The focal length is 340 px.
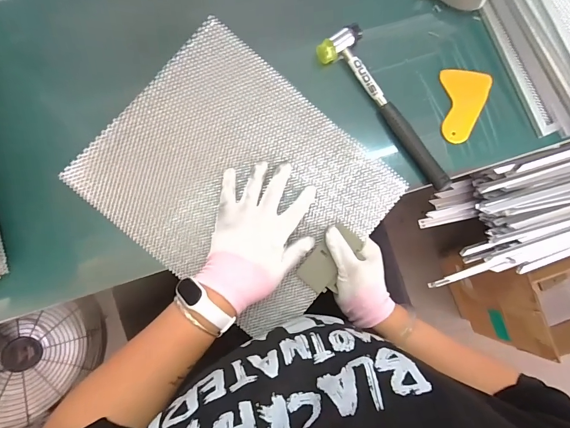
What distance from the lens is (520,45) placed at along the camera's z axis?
18.04 inches

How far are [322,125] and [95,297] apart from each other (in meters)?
0.907

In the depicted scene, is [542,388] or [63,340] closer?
[542,388]

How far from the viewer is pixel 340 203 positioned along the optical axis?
43.5 cm

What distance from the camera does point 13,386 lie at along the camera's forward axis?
785mm

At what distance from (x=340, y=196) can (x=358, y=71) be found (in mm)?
162

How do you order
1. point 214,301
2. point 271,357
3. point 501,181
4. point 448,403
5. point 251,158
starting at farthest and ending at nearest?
point 501,181 > point 251,158 > point 214,301 > point 271,357 > point 448,403

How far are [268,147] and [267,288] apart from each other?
0.581 ft

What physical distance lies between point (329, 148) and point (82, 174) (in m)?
0.300

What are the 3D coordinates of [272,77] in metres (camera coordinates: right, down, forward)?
(-0.015, -0.174, 0.445)

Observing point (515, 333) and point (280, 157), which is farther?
point (515, 333)

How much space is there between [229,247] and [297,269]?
0.093 meters

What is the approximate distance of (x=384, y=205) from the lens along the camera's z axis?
432 mm

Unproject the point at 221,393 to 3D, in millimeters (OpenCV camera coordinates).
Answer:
(-50, 143, 267)

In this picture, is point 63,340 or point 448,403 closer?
point 448,403

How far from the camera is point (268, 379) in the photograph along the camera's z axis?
271 millimetres

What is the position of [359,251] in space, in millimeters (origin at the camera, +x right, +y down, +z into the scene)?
(94, 48, 425)

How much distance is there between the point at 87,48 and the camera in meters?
0.767

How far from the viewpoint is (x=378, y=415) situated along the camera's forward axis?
0.241 meters

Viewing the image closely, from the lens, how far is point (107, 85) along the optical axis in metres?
0.820

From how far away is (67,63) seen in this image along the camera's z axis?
2.525 ft

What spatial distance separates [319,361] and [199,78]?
36.0 cm

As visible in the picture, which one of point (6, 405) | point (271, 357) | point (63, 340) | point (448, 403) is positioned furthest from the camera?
point (63, 340)
